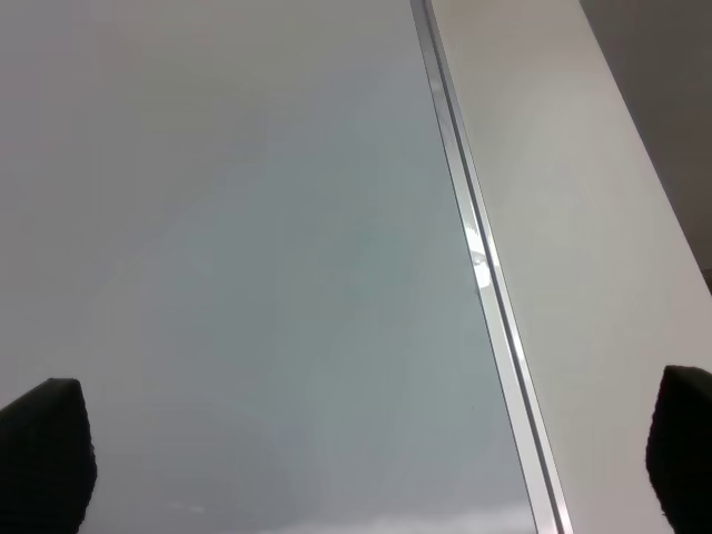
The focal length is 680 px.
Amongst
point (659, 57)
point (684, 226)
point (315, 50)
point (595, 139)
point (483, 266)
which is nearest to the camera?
point (483, 266)

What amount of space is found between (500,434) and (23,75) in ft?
1.533

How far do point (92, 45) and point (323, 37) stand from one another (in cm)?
19.6

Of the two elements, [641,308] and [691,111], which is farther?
[691,111]

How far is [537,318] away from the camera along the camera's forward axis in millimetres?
427

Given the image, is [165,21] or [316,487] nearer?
[316,487]

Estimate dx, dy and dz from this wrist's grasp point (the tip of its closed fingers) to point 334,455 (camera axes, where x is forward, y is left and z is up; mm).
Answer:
(259, 16, -75)

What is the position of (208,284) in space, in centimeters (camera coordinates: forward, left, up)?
(44.4, 9.8, -1.1)

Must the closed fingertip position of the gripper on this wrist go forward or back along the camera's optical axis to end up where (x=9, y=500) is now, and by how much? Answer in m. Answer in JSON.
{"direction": "back", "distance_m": 0.026}

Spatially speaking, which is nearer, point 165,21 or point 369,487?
point 369,487

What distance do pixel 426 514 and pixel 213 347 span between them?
0.160 m

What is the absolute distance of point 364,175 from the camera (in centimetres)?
49.9

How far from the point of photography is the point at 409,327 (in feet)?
1.398

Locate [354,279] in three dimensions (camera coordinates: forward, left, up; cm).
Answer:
(44.7, 0.3, -0.8)

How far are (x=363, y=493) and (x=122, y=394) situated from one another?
152mm

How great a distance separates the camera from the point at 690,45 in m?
0.750

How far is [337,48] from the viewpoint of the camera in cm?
58.2

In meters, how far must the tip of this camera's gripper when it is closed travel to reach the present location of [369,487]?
0.264

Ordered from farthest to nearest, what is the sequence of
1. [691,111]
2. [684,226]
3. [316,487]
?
[684,226] > [691,111] > [316,487]

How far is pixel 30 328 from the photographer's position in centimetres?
42.5

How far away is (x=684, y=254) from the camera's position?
1.476 feet

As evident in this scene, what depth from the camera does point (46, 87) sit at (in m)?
0.551

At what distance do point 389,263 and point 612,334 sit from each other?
0.480ft

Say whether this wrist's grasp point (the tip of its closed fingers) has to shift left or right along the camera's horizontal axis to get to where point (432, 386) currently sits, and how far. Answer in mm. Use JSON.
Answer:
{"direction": "right", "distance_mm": 41}

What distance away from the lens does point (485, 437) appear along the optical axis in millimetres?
385

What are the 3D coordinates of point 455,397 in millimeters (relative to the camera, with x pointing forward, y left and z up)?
(399, -57, -76)

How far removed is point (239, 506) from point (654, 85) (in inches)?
27.15
